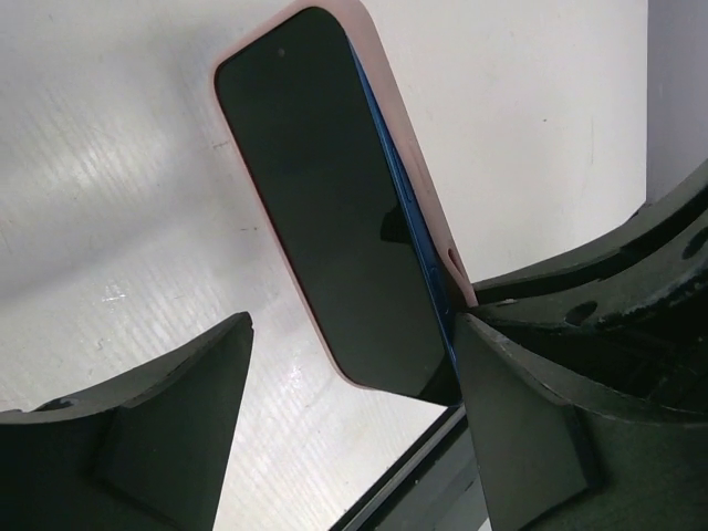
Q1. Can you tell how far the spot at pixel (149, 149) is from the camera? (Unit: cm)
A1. 19.3 cm

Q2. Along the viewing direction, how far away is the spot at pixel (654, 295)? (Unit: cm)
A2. 10.0 cm

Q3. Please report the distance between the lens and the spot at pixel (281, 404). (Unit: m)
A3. 0.265 m

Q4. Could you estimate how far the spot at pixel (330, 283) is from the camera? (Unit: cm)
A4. 18.0 cm

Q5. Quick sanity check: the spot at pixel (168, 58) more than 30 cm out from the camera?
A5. no

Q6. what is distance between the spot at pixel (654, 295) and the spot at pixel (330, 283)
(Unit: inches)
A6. 4.4 in

